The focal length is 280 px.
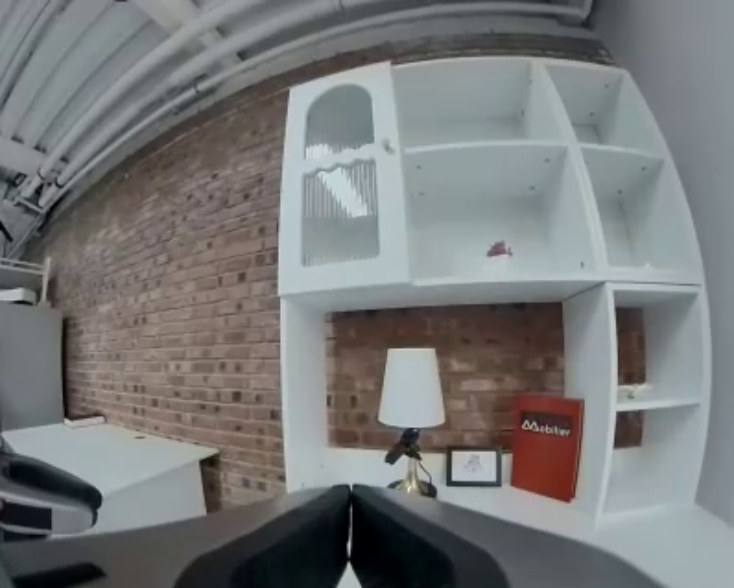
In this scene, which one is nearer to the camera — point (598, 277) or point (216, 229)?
point (598, 277)

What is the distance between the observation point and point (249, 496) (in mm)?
877

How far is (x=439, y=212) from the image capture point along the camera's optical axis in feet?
2.792

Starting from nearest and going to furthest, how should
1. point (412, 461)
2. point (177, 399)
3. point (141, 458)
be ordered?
point (412, 461) → point (141, 458) → point (177, 399)

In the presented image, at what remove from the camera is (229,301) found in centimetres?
106.9

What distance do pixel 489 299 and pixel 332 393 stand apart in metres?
0.570

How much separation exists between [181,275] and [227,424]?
0.728 m

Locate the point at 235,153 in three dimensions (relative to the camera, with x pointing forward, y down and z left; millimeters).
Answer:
(1246, -700, 621)

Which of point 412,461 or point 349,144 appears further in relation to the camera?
point 349,144

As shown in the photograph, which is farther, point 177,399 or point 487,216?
point 177,399

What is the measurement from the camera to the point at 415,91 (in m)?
0.794

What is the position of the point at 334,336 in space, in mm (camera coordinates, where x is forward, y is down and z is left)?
(923, 141, 108)

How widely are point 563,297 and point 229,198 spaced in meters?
1.320

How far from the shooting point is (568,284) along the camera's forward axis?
54.5cm

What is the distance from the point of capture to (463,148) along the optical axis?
2.039ft

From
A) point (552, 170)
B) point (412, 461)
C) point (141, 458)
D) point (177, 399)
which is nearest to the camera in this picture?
point (412, 461)

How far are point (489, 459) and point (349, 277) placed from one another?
612 mm

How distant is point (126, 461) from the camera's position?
28.02 inches

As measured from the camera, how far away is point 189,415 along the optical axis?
3.339ft

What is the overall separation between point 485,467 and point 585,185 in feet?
2.434

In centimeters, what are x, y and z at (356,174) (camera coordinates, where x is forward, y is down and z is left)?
(64.9, -28.2, 2.2)

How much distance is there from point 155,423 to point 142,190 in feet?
4.529

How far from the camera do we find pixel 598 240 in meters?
0.510
